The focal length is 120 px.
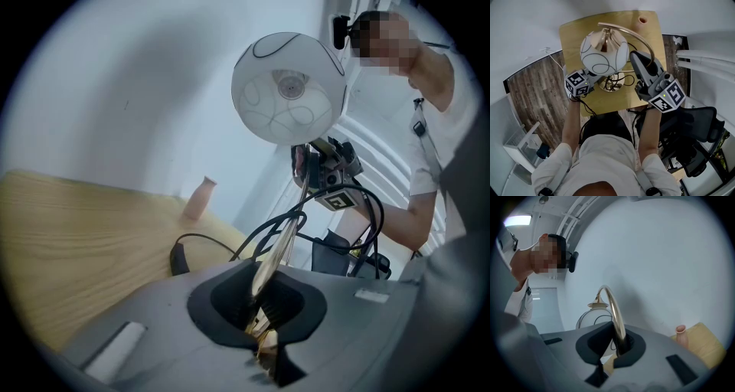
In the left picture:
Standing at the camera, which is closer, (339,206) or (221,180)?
(339,206)

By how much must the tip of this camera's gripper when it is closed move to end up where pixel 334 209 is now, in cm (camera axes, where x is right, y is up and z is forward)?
(18.3, 2.5, 10.4)

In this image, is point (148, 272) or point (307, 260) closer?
point (148, 272)

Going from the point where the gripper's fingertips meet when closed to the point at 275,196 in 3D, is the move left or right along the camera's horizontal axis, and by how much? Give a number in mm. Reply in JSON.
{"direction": "right", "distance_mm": 296}

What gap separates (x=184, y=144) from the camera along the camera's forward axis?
31.3cm

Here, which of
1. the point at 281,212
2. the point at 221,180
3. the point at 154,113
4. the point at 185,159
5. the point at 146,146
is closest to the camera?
the point at 154,113

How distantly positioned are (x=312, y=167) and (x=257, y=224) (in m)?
1.032

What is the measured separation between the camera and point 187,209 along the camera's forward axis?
32.7 cm

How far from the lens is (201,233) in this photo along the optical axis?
0.972 feet

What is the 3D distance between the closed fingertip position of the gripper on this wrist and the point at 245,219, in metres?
1.290

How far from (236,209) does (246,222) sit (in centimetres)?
21.1

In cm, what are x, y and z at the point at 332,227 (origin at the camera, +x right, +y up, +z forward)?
(105.7, -38.9, 120.5)

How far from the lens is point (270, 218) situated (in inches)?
45.82

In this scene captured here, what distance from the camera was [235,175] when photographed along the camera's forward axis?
771 millimetres

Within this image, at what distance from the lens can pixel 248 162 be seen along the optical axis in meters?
0.858

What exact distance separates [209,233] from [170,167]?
0.775ft

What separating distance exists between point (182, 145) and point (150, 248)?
29.2 cm

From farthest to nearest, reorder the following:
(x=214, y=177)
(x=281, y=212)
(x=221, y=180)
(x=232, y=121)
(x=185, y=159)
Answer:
(x=281, y=212) > (x=221, y=180) > (x=214, y=177) > (x=232, y=121) > (x=185, y=159)

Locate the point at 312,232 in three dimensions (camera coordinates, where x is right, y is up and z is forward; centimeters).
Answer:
(79.1, -43.4, 124.2)

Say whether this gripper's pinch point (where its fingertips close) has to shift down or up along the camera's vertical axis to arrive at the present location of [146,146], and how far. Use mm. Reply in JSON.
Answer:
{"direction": "up", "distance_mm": 174}

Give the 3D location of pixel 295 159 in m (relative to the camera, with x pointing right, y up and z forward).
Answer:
(0.091, 0.069, 0.203)

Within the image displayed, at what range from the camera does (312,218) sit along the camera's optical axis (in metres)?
1.258

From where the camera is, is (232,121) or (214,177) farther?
(214,177)

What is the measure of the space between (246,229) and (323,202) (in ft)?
3.799

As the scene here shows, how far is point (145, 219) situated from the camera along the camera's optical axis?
0.649 ft

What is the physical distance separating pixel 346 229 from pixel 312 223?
0.517m

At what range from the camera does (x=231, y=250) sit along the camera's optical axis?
315 mm
